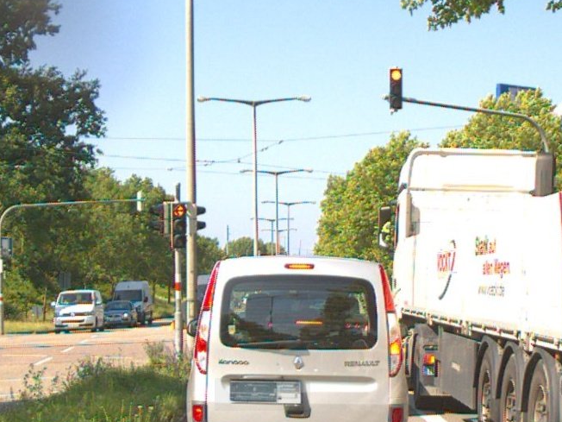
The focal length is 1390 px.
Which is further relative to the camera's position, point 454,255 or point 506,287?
point 454,255

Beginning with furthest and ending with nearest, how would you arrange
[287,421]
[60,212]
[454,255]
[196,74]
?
[60,212]
[196,74]
[454,255]
[287,421]

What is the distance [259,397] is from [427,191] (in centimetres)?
1188

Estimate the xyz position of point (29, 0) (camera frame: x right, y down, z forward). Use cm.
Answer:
(-1418, -1128, 7952)

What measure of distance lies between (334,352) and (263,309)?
192 centimetres

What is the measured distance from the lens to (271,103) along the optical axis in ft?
216

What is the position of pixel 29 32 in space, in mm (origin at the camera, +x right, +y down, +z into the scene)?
(-13957, -9433, 78340)

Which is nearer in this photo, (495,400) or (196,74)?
(495,400)

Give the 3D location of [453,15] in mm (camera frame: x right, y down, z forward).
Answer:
(2907, -3135, 23589)

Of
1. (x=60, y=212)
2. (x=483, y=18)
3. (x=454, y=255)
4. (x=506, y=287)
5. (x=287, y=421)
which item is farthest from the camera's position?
(x=60, y=212)

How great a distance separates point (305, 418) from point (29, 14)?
70.1 meters

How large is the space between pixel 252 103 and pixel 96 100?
17.6 metres

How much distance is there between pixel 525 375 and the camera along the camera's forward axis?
11.6m

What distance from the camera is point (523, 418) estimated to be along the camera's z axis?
11155mm

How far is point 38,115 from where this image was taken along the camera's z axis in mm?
79643

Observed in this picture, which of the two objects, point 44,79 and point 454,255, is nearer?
point 454,255

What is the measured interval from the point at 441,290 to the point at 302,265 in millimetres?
5835

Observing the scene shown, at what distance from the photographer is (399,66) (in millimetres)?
29370

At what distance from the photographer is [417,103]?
29.8 m

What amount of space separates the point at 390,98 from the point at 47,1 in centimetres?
5135

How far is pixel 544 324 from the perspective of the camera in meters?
10.5

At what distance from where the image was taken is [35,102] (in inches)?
3050

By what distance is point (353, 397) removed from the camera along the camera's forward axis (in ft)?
34.9
